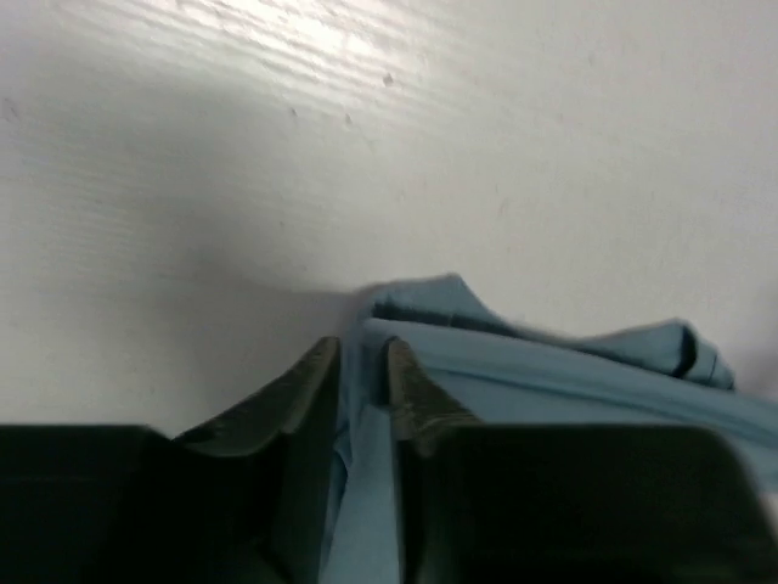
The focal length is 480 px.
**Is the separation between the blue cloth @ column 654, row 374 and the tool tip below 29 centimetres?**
Yes.

